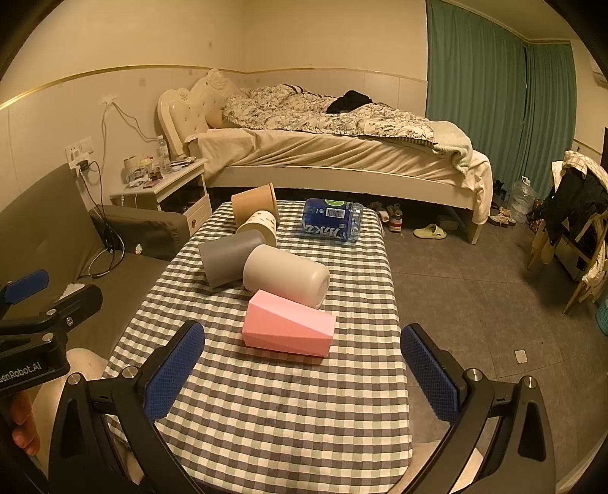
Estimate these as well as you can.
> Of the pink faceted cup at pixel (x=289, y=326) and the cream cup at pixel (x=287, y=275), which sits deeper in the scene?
The cream cup.
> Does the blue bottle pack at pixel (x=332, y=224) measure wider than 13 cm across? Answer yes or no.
No.
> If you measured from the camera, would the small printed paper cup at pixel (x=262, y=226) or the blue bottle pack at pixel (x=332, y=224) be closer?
The small printed paper cup.
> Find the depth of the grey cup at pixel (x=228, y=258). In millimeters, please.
About 328 mm.
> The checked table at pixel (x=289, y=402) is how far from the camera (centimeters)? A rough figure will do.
About 22 cm.
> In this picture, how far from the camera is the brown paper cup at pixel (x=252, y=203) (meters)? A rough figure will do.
About 0.45 m.
